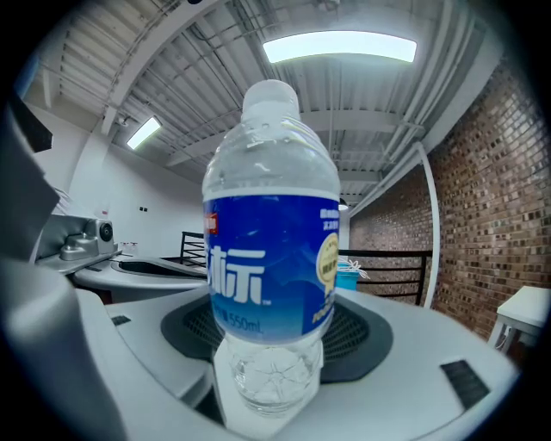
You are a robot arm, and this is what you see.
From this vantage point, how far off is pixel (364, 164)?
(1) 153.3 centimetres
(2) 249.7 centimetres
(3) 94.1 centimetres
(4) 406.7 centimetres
2
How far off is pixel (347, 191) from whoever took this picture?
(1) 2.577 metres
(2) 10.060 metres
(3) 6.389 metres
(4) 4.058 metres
4
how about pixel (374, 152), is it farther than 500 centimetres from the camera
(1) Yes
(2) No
2
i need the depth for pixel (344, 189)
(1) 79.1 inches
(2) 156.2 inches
2
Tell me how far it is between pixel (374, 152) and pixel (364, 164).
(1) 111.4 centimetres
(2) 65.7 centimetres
2
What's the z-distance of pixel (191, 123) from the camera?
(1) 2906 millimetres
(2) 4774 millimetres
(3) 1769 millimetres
3
